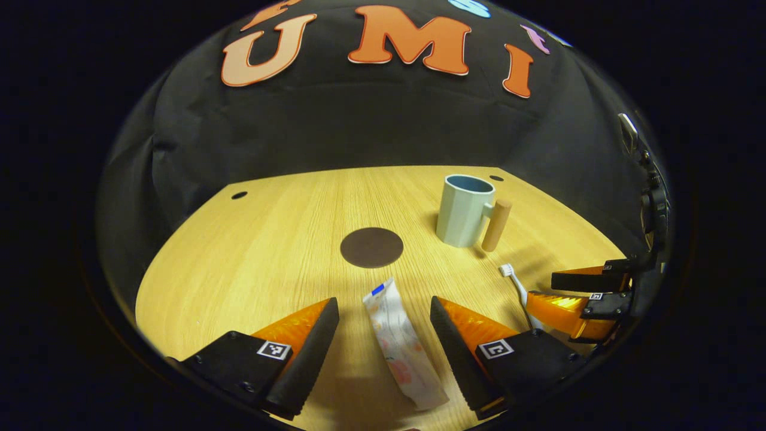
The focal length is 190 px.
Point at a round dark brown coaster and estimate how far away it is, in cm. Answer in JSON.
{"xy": [371, 246], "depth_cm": 27.2}
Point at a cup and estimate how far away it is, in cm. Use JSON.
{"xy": [469, 192], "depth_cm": 22.1}
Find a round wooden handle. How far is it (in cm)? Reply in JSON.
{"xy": [501, 211], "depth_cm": 19.6}
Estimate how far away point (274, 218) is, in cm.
33.7
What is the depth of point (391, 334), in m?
0.150
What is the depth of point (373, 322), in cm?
16.6
